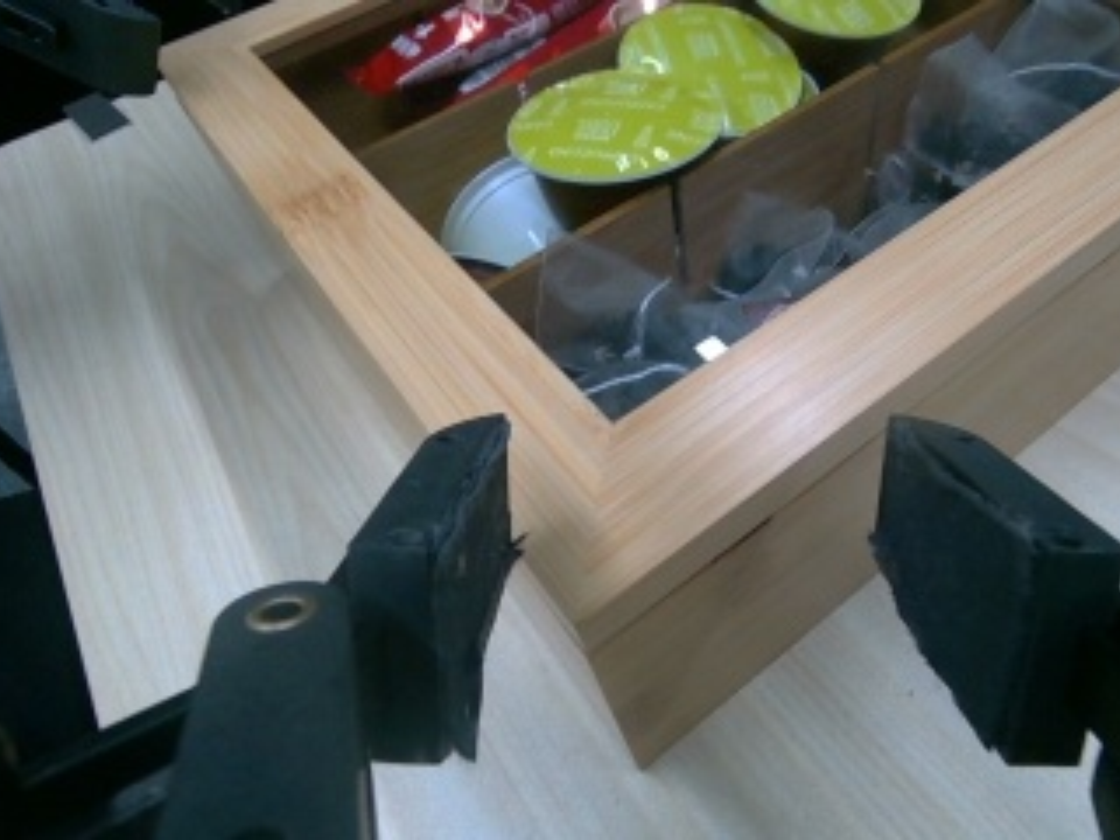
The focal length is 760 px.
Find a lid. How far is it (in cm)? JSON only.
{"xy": [617, 127], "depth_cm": 18.0}
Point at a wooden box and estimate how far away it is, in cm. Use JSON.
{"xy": [694, 505], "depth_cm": 11.1}
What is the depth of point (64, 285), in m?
0.307
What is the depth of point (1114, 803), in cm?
6.5
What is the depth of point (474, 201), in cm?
21.4
